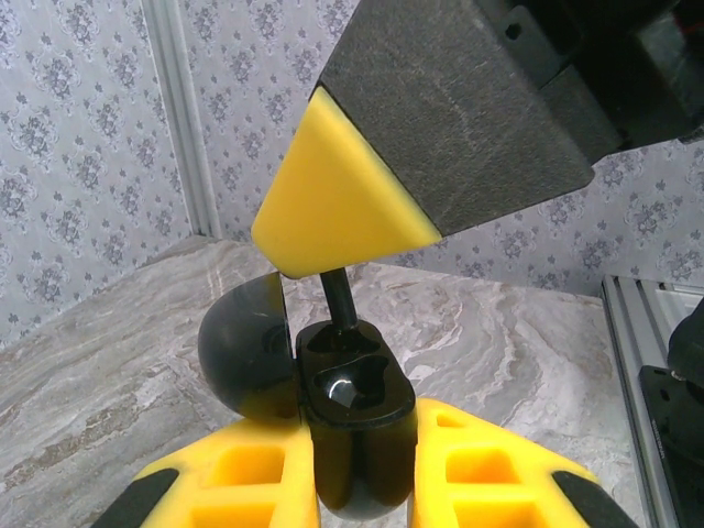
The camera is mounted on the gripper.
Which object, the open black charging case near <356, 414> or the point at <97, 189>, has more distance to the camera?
the point at <97, 189>
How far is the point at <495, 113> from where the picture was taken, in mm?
79mm
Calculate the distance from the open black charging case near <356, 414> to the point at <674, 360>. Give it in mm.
359mm
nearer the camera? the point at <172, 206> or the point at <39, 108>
the point at <39, 108>
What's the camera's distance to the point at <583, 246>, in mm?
647mm
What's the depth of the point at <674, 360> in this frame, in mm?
334mm
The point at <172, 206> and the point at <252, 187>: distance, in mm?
154mm
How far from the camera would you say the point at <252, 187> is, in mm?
814mm
